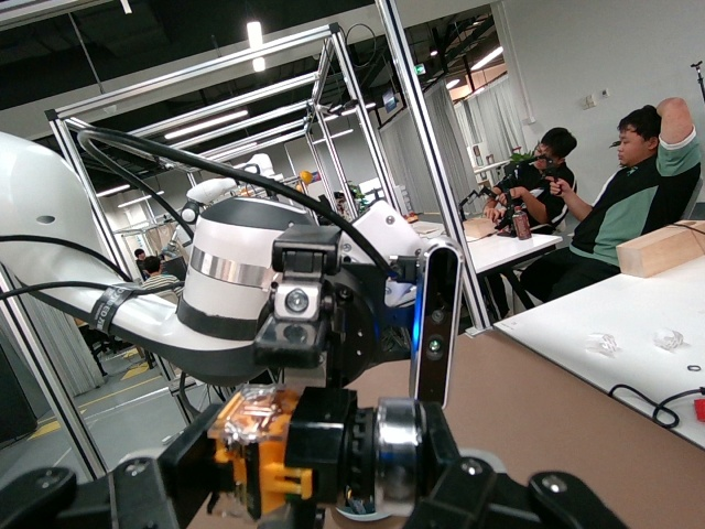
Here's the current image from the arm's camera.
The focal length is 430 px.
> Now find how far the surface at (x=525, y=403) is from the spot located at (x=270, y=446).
Approximately 33.7 in.
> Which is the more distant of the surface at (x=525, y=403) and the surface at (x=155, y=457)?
The surface at (x=525, y=403).
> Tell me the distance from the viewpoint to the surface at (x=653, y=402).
Approximately 29.2 in.
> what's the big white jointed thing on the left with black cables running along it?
a robot arm
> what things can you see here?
robot arm, gripper, metal frame, tables, people, curtains, cables, ceiling lights
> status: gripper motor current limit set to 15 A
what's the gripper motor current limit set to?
the gripper motor current limit is set to 15 A.
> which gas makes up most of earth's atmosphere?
nitrogen
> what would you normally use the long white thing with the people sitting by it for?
it's a table, used for working at or putting things on.
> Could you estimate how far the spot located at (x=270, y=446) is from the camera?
Approximately 4.8 in.
